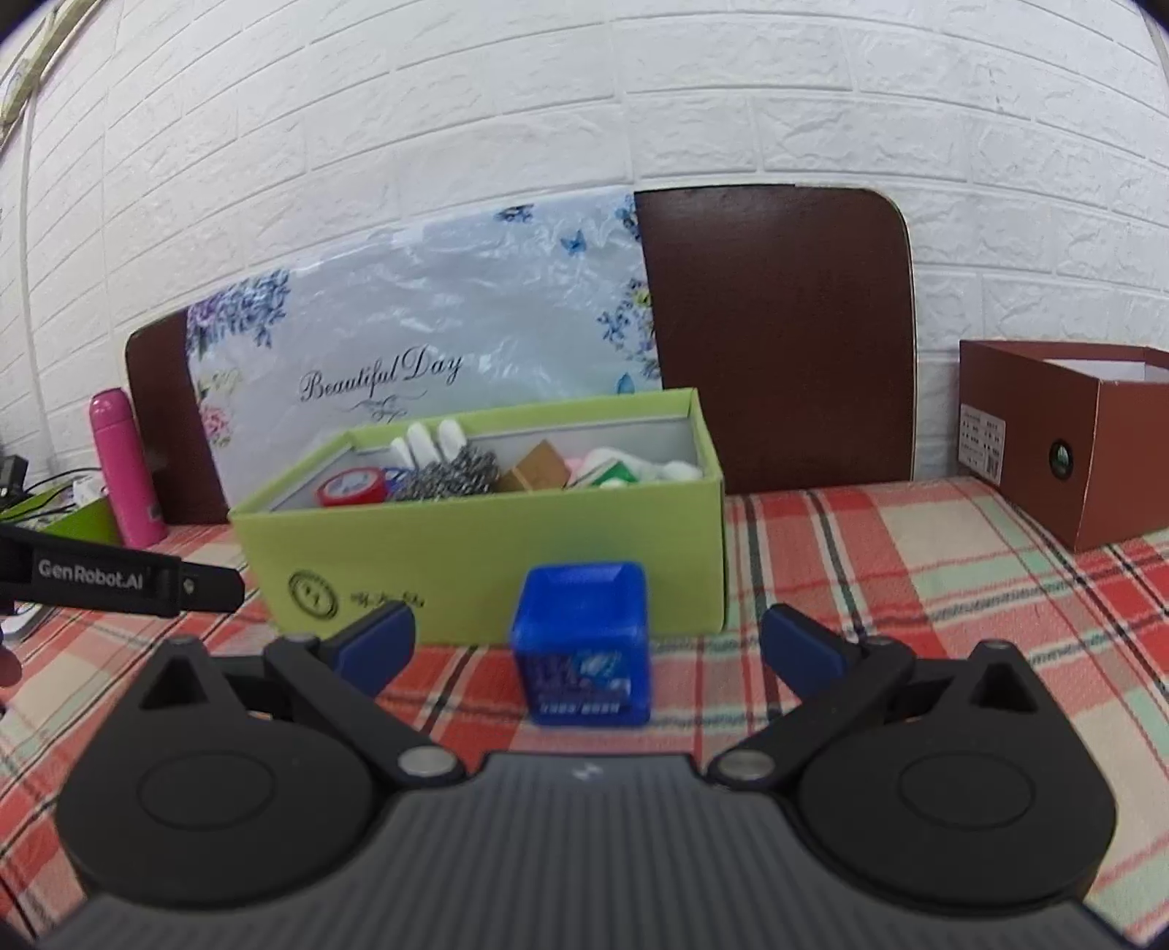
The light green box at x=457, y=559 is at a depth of 26 cm.
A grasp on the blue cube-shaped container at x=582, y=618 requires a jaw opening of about 5 cm.
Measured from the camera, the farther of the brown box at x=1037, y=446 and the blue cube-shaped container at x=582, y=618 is the brown box.
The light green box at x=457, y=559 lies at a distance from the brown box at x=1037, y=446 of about 37 cm.
